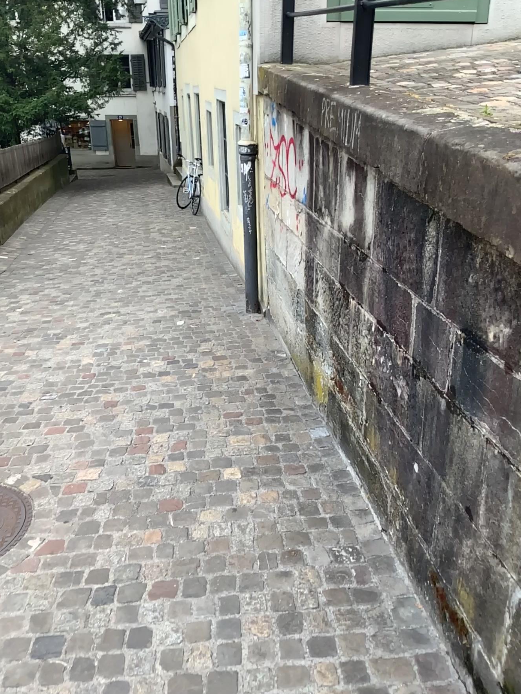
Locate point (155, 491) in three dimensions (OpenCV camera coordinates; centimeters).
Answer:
(-46, 64, 277)

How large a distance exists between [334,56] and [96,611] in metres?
3.83

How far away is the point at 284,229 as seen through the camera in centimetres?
407

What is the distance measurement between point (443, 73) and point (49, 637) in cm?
312

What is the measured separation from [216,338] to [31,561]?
98.3 inches

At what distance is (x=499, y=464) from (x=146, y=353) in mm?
3240

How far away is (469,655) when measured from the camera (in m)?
1.70

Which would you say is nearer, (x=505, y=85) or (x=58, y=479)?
(x=505, y=85)

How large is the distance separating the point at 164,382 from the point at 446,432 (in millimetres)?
2423

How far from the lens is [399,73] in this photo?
334 cm

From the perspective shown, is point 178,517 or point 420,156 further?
point 178,517

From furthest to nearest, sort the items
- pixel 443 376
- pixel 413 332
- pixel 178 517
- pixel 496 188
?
1. pixel 178 517
2. pixel 413 332
3. pixel 443 376
4. pixel 496 188

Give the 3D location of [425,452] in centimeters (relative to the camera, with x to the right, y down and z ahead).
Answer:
(51, 32, 192)

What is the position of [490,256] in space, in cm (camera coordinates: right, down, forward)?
(53, -21, 145)

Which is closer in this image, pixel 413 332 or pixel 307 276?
pixel 413 332

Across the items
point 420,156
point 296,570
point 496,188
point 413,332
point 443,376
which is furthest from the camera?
point 296,570

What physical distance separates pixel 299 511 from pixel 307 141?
1.85 meters

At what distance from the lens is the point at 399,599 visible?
2070mm

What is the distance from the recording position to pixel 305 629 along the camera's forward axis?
1.97 m

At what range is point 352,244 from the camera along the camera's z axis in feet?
8.27

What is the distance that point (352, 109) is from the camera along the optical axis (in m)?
2.20

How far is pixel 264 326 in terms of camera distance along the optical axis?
4853 mm

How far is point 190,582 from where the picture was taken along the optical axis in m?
2.20
